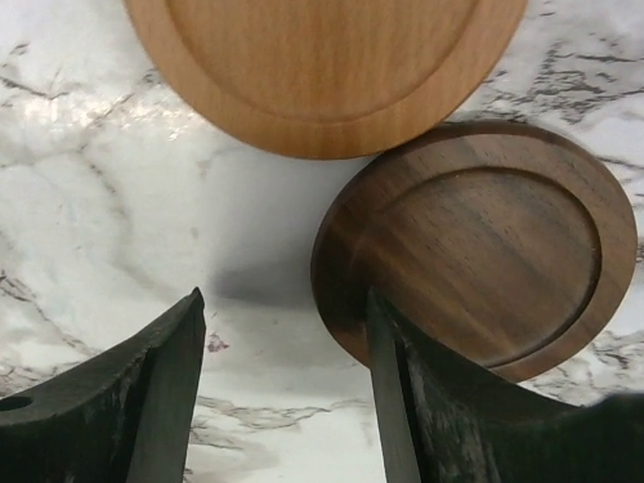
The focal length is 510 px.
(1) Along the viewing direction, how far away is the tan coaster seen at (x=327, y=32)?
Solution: About 11.3 cm from the camera.
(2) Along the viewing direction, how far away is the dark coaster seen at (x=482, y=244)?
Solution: About 13.7 cm from the camera.
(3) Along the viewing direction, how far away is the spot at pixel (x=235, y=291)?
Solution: About 15.9 cm from the camera.
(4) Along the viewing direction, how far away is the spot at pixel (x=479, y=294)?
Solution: About 14.5 cm from the camera.
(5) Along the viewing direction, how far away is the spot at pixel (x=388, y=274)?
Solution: About 14.4 cm from the camera.
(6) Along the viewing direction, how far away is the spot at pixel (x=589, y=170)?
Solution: About 12.6 cm from the camera.
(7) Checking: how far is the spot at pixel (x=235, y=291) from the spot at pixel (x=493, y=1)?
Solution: I get 10.6 cm.
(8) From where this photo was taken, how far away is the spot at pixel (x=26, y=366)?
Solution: Maybe 17.9 cm.
